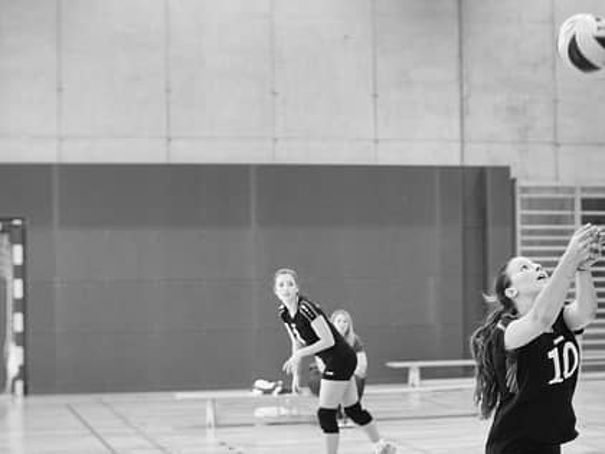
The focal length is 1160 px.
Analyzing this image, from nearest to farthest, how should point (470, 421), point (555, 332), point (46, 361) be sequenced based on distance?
point (555, 332) < point (470, 421) < point (46, 361)

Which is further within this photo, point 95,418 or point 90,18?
point 90,18

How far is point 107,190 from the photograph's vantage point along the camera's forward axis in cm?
1779

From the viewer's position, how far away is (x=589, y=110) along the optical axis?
19699 millimetres

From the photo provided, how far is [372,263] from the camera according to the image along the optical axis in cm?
1867

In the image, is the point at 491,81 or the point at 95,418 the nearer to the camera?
the point at 95,418

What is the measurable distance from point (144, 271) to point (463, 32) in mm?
6534

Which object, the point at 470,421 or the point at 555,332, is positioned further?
the point at 470,421

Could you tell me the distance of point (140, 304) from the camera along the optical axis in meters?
17.9

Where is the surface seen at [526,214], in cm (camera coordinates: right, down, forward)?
(372, -22, 1930)

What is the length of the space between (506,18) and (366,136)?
124 inches

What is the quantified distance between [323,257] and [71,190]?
162 inches

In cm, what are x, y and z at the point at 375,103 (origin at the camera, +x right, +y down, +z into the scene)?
(118, -201, 1880)

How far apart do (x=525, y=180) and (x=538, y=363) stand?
14.4m

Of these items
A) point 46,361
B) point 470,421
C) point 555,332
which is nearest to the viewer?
point 555,332

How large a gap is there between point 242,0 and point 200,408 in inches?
259

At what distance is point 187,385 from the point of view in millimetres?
17885

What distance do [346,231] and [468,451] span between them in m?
7.15

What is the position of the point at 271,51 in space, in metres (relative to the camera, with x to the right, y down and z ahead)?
(-0.49, -2.80, 18.45)

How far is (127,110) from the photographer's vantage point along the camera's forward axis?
1793 centimetres

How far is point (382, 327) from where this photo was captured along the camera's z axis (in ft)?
61.2

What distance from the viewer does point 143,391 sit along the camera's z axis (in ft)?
58.3

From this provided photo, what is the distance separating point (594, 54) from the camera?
11682mm
